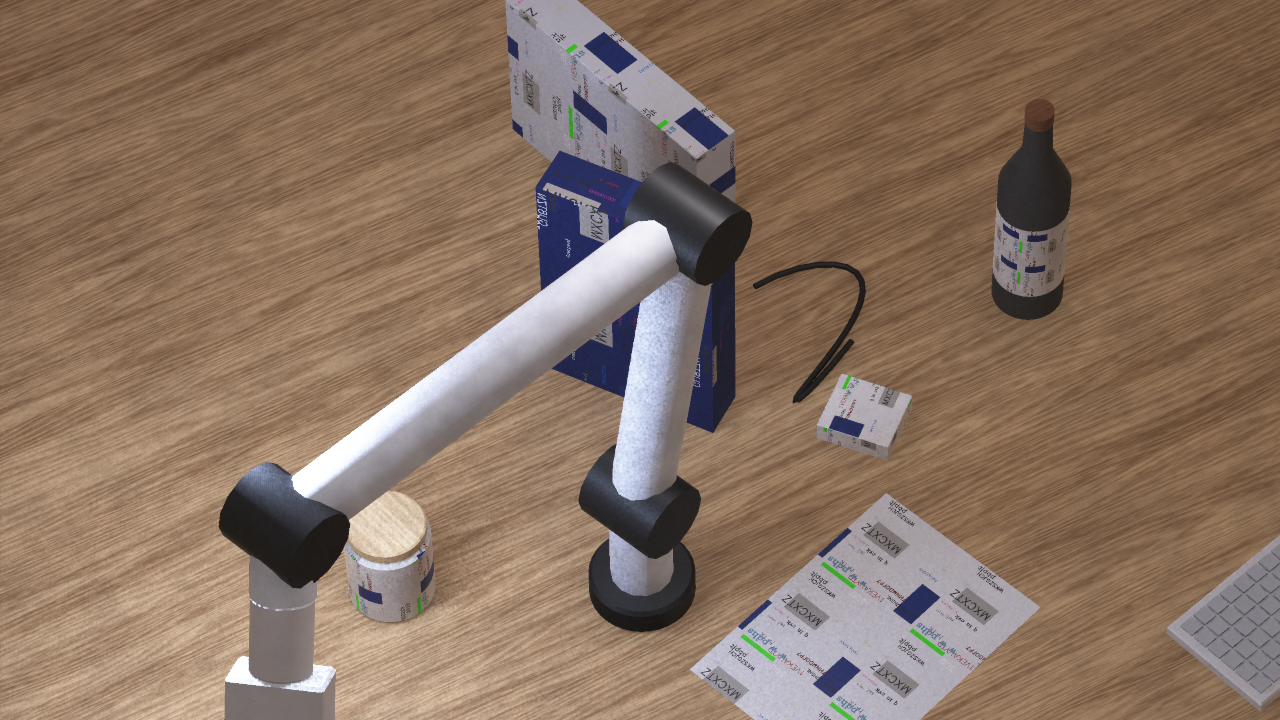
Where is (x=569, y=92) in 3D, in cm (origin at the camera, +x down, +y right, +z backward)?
(-28.3, -7.5, -547.3)

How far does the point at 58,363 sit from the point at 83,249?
0.504ft

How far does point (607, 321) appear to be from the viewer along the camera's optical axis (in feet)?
15.909

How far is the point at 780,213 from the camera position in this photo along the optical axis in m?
5.561

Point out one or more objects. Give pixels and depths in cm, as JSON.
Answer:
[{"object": "box", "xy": [864, 417], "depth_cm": 536.5}, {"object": "jar", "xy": [390, 559], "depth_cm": 516.2}]

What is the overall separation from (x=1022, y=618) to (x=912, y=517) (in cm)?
16.6

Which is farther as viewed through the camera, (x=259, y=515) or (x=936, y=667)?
(x=936, y=667)

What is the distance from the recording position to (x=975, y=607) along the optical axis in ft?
17.221

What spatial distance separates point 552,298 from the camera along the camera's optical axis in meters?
4.833

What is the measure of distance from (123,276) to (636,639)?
0.724 metres

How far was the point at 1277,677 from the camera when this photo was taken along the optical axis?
5.172 metres

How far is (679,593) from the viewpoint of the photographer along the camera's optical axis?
522.4 cm

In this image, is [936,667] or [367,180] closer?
[936,667]

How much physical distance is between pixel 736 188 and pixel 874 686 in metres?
0.657

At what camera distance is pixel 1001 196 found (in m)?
5.339

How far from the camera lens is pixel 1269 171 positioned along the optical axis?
18.321 feet

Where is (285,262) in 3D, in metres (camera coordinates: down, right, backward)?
(-0.104, -0.379, -5.532)

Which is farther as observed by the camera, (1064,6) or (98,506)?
(1064,6)
